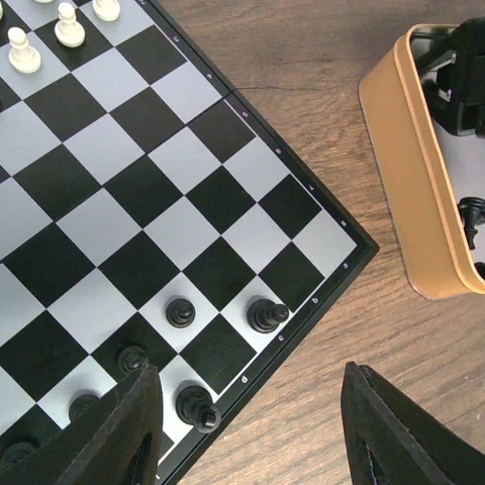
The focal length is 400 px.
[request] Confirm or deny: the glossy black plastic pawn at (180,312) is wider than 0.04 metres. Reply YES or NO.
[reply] NO
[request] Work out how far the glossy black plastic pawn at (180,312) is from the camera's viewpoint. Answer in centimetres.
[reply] 20.3 centimetres, roughly.
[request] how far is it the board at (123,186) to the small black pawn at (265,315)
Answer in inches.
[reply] I get 4.2 inches.
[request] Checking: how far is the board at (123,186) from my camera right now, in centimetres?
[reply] It's roughly 22.2 centimetres from the lens.
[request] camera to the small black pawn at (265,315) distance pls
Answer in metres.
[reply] I'd say 0.211 metres.
